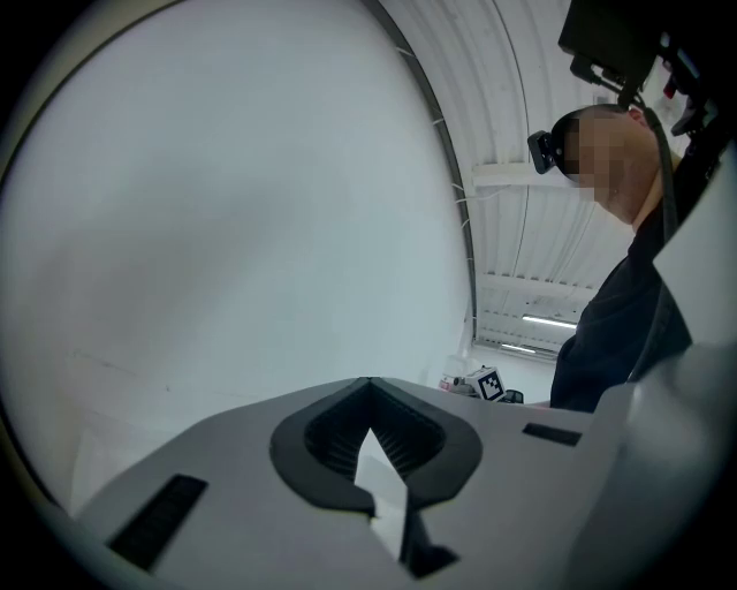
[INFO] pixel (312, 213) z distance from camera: 16in.
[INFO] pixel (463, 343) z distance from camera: 170in.
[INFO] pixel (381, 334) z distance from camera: 29in.
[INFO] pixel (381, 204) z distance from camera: 24in.
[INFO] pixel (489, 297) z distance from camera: 133in.
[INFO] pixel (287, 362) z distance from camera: 16in.
